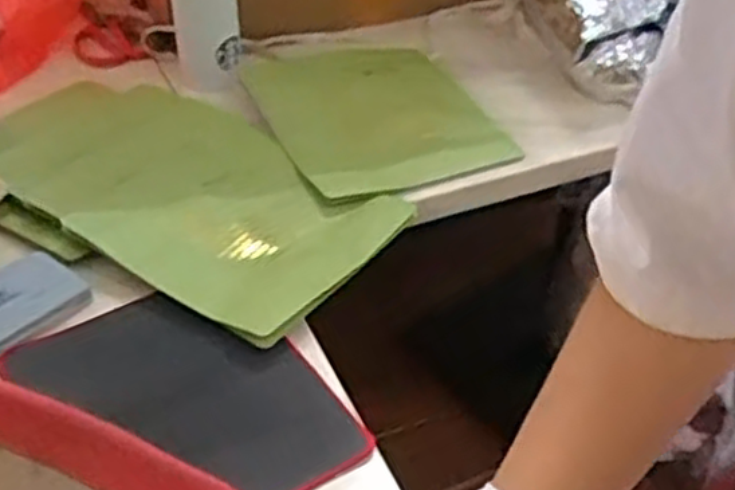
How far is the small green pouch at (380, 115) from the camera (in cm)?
97.1
